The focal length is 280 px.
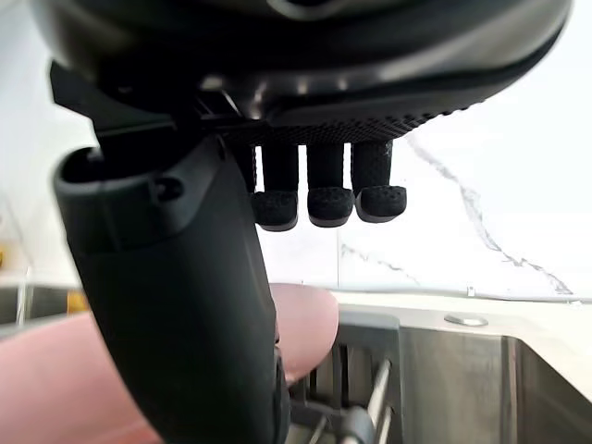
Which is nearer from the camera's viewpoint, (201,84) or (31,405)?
(201,84)

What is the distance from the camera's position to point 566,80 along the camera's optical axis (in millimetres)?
296

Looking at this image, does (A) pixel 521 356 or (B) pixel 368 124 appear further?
(A) pixel 521 356

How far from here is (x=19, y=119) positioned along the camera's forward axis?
0.698m

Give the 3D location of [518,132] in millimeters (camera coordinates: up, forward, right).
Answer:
(100, 310, 240)

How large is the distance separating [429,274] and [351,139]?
10.93 inches

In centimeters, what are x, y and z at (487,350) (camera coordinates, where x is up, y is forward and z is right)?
(-7.7, 16.9, 11.2)

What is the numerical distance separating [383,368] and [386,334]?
21mm

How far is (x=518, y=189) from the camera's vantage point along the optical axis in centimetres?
30.6

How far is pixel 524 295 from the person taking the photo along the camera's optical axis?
295 mm

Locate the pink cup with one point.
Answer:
(310,323)

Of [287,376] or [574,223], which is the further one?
[574,223]

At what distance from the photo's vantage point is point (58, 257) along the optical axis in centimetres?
59.3

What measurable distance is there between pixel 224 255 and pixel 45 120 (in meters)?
0.877

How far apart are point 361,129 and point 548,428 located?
5.93 inches

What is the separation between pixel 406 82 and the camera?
0.052 metres

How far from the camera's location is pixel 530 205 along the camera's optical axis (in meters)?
0.300

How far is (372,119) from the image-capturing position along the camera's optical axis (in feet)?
0.232
